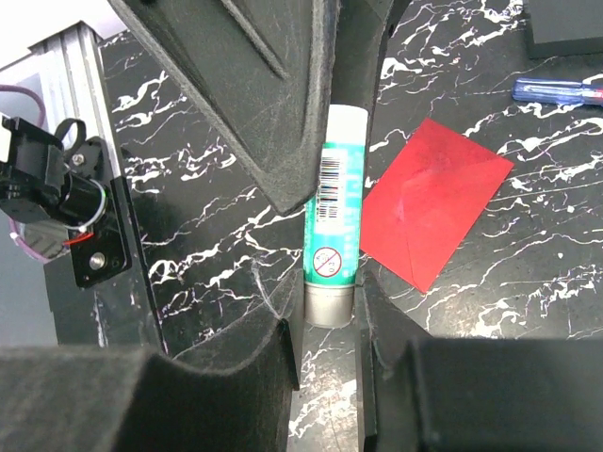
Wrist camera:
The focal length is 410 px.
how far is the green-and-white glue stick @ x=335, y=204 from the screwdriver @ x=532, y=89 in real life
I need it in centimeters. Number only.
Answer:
38.3
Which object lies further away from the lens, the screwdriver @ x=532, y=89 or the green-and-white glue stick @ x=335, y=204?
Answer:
screwdriver
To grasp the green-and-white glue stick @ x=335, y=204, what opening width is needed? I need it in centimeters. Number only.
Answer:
1.8
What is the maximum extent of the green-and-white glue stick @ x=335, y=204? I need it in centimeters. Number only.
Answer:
7.1
